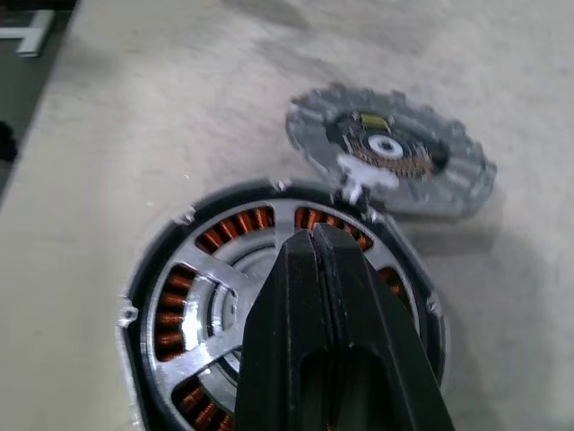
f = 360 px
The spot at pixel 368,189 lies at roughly 0.13 metres from the camera.
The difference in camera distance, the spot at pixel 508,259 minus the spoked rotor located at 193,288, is 0.04 metres.
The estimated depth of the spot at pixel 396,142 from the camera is 0.17 metres.
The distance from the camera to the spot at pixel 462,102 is 0.20 metres.
